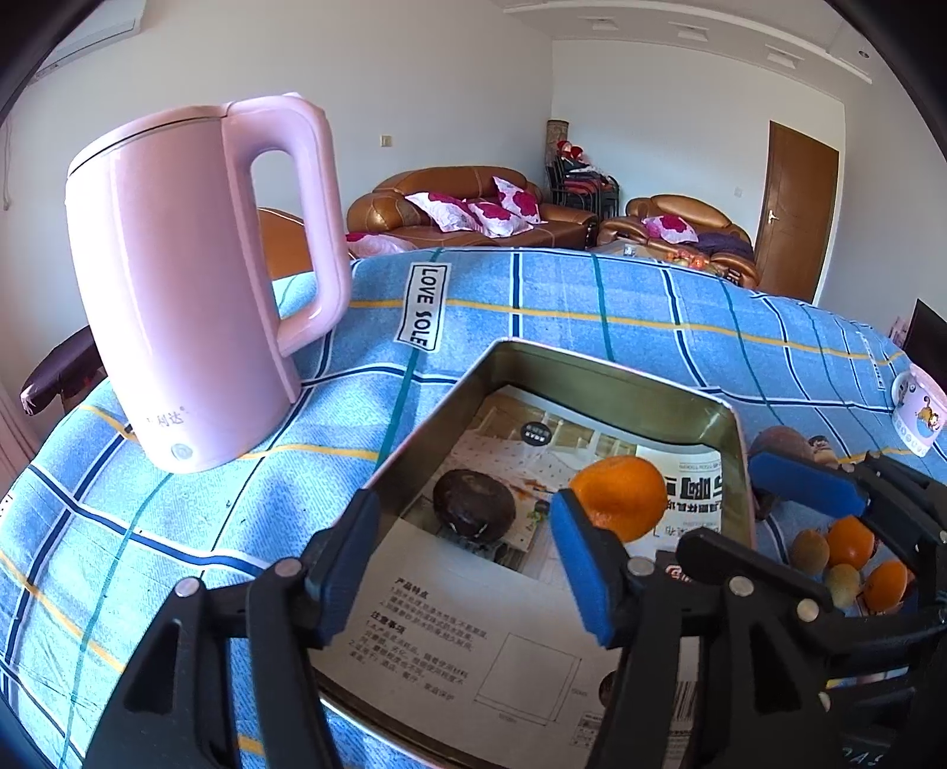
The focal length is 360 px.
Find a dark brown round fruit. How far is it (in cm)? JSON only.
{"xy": [472, 503], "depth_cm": 14.5}
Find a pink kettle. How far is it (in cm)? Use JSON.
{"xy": [195, 345], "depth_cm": 15.8}
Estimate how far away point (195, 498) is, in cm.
16.6
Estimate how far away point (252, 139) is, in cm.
13.2
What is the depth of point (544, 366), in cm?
21.3
